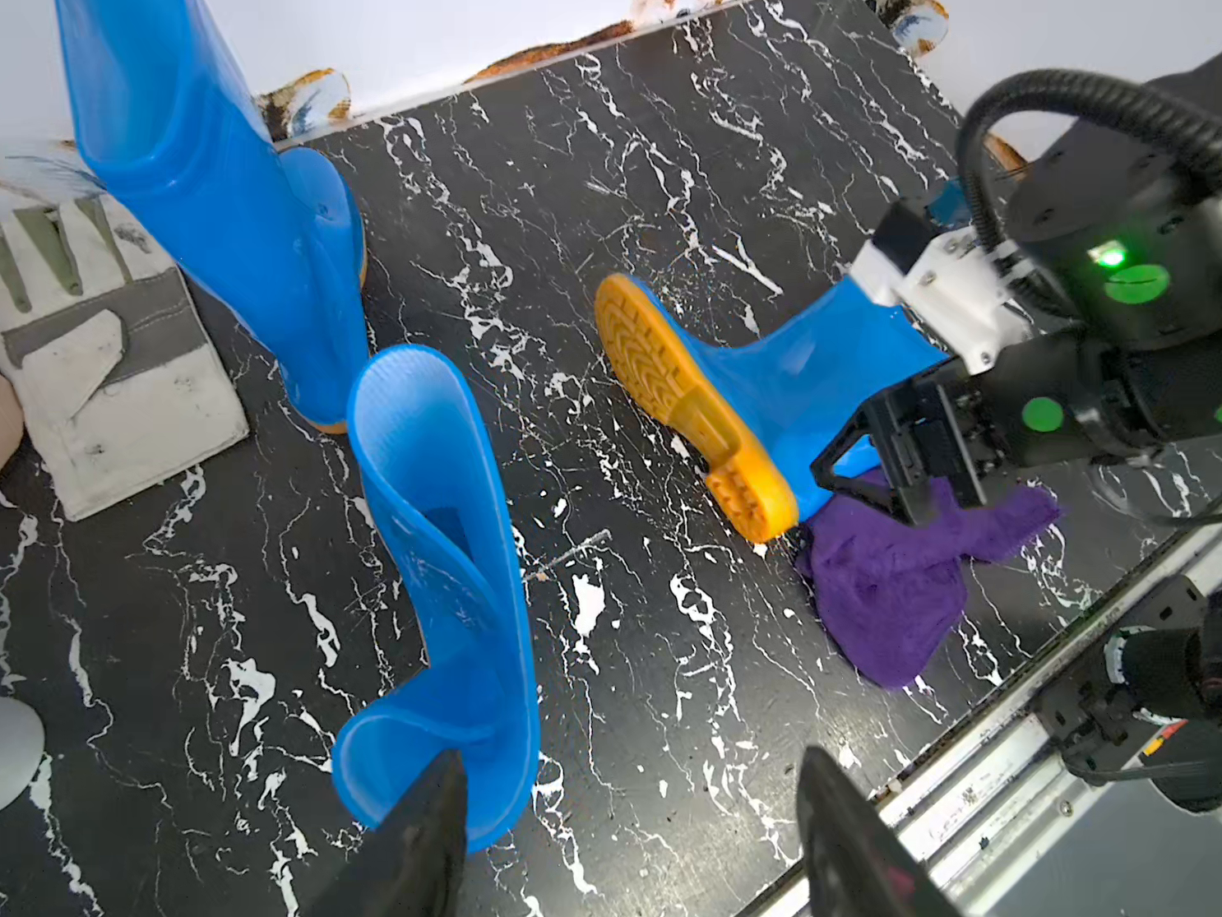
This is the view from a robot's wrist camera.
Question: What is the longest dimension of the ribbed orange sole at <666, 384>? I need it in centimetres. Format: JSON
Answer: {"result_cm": 23}

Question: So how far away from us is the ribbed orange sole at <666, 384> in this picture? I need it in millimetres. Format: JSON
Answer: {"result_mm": 421}

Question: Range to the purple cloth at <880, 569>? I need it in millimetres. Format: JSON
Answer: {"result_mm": 431}

